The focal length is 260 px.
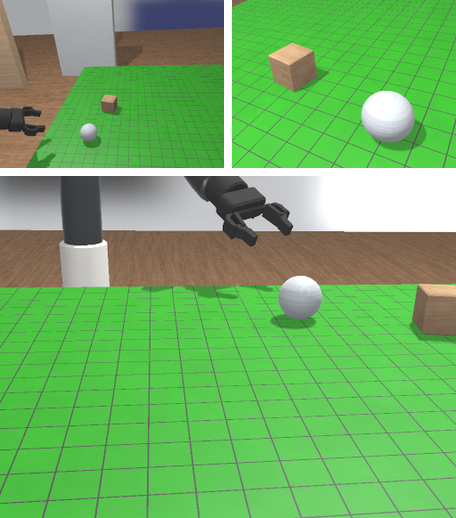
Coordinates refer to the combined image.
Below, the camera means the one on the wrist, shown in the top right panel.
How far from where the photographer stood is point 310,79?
410 mm

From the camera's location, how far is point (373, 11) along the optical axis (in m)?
0.649

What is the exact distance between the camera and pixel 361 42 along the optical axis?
1.684ft

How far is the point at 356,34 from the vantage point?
0.545 m

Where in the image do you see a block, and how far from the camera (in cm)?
[293,66], 36.9 cm

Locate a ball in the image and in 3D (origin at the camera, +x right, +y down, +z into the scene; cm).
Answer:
(388, 116), at (4.3, 3.2, 27.4)

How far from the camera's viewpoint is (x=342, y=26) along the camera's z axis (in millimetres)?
585

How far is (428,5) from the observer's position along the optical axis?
0.651 m
